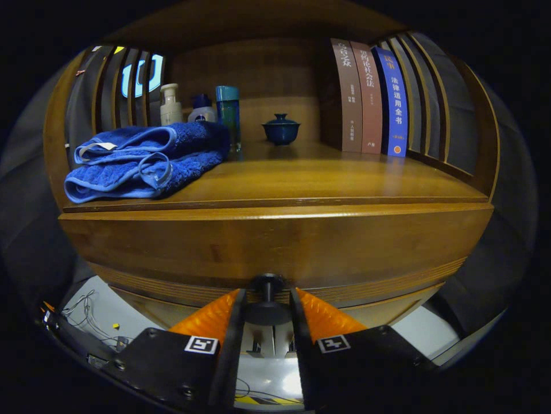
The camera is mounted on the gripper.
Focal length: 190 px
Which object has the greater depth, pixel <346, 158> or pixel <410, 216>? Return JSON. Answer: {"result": "pixel <346, 158>"}
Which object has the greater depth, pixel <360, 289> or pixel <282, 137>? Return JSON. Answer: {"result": "pixel <282, 137>"}
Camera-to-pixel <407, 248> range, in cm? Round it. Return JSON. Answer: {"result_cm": 11}
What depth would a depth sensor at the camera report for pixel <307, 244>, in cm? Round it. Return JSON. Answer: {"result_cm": 11}
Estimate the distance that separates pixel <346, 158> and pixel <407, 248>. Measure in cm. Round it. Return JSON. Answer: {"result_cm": 15}
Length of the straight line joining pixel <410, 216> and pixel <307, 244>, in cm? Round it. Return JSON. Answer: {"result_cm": 7}
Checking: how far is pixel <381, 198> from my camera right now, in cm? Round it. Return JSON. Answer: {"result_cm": 11}
